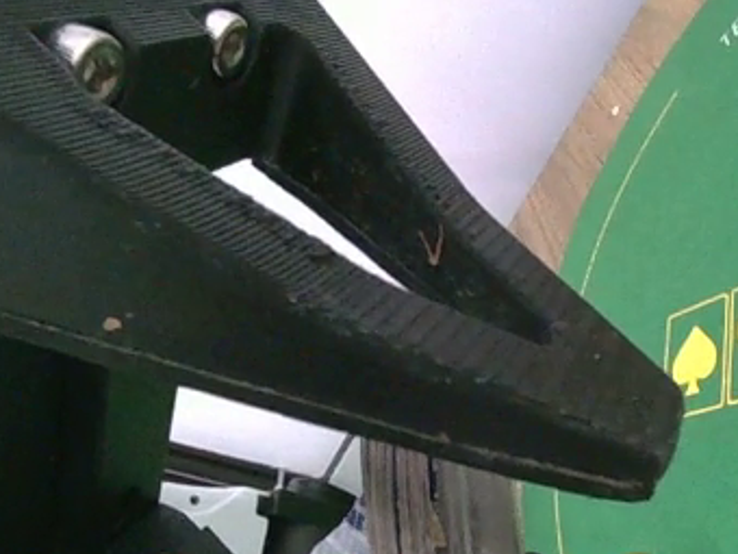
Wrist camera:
- Range to the point at (150, 305)? [centimeters]
- approximately 7.1 cm
- I want to know how far the point at (135, 181) is from the point at (150, 305). [centimeters]
- approximately 1.0 cm
- Depth of the point at (83, 218) from the viewer? [centimeters]
- approximately 6.8 cm
- the depth at the point at (541, 29)? [centimeters]
- approximately 64.4 cm
- Is the point at (567, 370) more than 5 cm from where the picture was taken? (Y/N)
- Y
- distance from camera to the point at (465, 526)? [centimeters]
- approximately 7.2 cm
